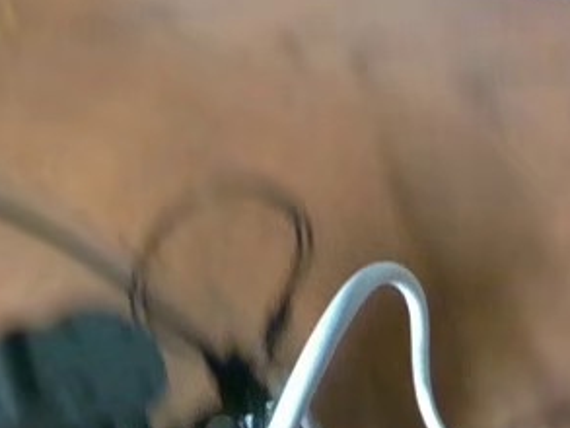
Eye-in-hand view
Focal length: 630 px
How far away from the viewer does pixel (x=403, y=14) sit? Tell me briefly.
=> Pixel (x=403, y=14) lies at roughly 601 millimetres from the camera.
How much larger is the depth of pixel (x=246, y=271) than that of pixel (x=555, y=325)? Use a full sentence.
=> The depth of pixel (x=246, y=271) minus the depth of pixel (x=555, y=325) comes out to 132 millimetres.
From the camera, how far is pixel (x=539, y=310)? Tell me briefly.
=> In camera coordinates, pixel (x=539, y=310) has a depth of 440 millimetres.
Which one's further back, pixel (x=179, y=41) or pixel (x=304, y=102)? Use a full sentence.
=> Ranking pixel (x=179, y=41) and pixel (x=304, y=102) by depth, the farther comes out as pixel (x=179, y=41).
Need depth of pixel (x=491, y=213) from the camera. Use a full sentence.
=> Seen from the camera, pixel (x=491, y=213) lies at a depth of 485 millimetres.
